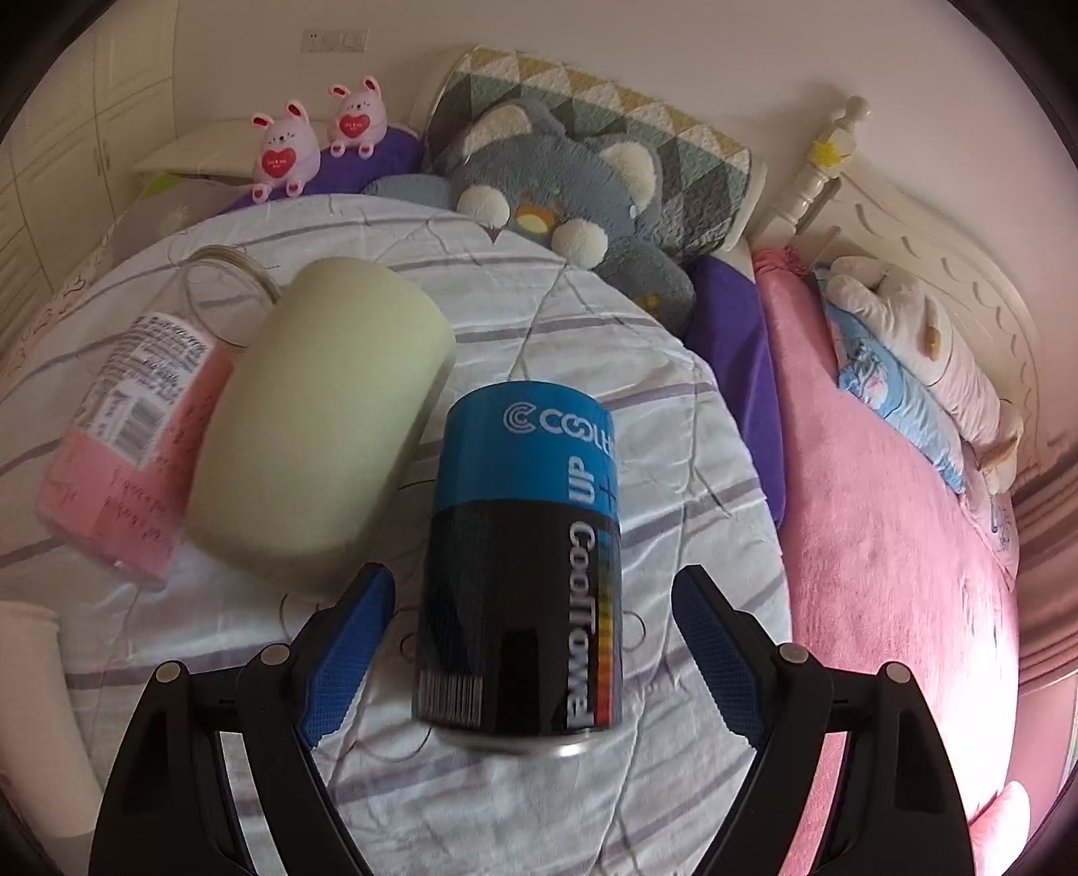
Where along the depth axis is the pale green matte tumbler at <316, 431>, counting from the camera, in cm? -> 10.9 centimetres, roughly.
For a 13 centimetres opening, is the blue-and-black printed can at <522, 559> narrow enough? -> Yes
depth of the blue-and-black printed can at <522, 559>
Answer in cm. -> Roughly 10.7 centimetres from the viewpoint.
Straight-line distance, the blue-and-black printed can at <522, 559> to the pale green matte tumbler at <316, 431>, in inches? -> I'd say 2.7 inches.
